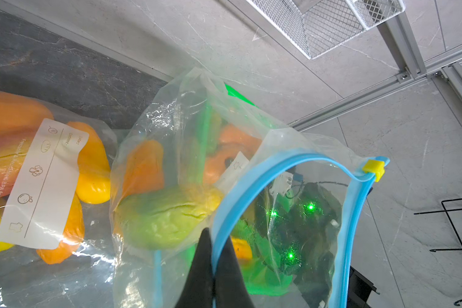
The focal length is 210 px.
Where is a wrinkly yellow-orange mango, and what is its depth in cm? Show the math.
Position in the image: (92, 190)
Edge pixels: (77, 163), (107, 159)
Size in the image = √((107 - 77)² + (163 - 159)²) = 30 px
True size ≈ 4.2 cm
Distance = focal length × true size / size in the image = 210 × 4.2 / 30 = 29.4 cm
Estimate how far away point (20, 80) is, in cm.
31.7
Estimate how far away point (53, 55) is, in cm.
36.1
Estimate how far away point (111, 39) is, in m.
0.438
